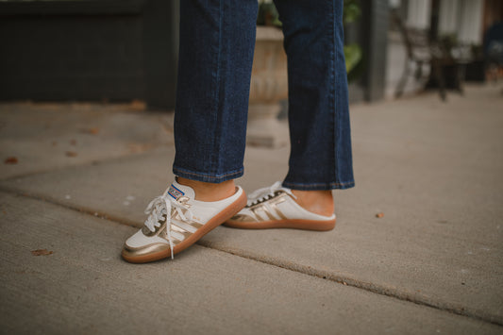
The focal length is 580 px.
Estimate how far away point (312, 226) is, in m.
1.179
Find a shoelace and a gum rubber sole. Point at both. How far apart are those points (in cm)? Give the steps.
Shoelace: pixel (162, 209), depth ≈ 104.7 cm
Gum rubber sole: pixel (192, 237), depth ≈ 104.7 cm
Offset in the image plane ≈ 7.4 cm
Depth offset = 104.7 - 104.7 = 0.0 cm
Straight-line distance = √(offset in the image plane² + depth offset²) = √(7.4² + 0.0²) = 7.4 cm
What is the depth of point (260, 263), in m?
1.034
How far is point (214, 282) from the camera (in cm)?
96.6
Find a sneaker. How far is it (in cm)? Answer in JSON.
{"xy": [178, 223], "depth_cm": 103.9}
